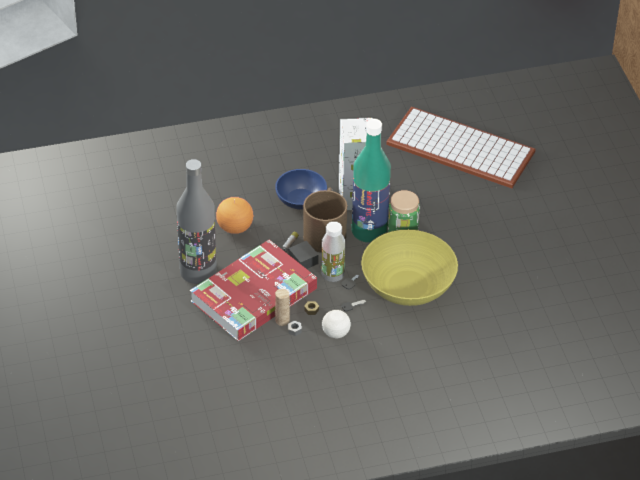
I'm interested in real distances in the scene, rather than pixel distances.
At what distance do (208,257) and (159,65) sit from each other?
1.807m

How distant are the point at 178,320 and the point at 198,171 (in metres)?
0.323

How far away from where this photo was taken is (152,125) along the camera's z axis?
5532mm

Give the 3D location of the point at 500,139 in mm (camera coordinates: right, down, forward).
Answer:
(398, -221, 4343)

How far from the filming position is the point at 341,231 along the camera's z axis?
4.093 meters

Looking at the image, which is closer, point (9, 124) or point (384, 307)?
point (384, 307)

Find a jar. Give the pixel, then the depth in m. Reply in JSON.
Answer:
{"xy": [403, 211], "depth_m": 4.067}

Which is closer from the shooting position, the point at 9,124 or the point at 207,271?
the point at 207,271

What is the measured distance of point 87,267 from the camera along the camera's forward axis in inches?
160.57

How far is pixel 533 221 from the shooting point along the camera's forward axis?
4189mm

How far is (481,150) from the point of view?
4322mm

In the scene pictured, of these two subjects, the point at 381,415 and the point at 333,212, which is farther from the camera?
the point at 333,212

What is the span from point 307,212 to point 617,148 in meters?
0.755

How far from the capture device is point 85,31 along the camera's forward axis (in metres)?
5.817

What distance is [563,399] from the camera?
3845mm

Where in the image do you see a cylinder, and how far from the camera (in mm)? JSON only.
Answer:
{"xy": [282, 307], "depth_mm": 3931}

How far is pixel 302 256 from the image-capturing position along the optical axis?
13.351 feet

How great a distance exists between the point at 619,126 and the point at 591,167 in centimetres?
15.4

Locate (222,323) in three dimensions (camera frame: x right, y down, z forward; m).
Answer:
(-0.196, 0.168, 3.960)
